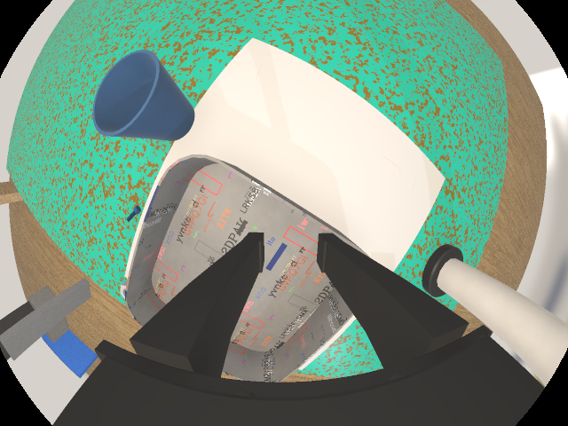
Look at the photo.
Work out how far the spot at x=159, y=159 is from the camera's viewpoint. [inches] 8.0 in or so.
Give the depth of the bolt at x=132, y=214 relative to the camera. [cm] 20.6 cm, roughly.
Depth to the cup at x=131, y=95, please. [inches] The depth is 5.2 in.
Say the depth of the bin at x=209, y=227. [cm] It's 21.6 cm away.
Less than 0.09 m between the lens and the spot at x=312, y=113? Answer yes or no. No
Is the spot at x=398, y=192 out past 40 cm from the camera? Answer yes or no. No
